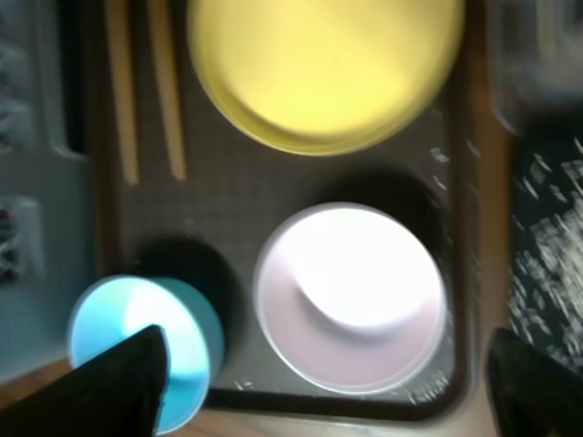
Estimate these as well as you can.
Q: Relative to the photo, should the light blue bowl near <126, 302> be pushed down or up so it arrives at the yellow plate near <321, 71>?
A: up
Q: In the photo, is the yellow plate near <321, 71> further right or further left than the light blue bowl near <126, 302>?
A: right
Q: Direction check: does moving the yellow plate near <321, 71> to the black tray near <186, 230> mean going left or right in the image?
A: left
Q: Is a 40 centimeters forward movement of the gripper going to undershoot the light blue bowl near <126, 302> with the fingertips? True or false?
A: false
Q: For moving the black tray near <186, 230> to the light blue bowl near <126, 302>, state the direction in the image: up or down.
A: down
